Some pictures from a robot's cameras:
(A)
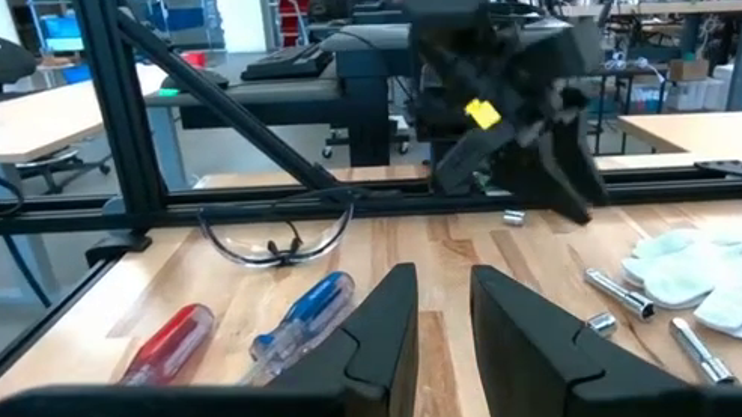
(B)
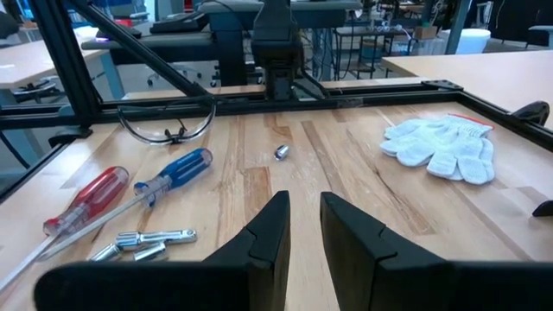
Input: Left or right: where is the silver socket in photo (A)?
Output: Right.
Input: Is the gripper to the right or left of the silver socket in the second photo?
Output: Right.
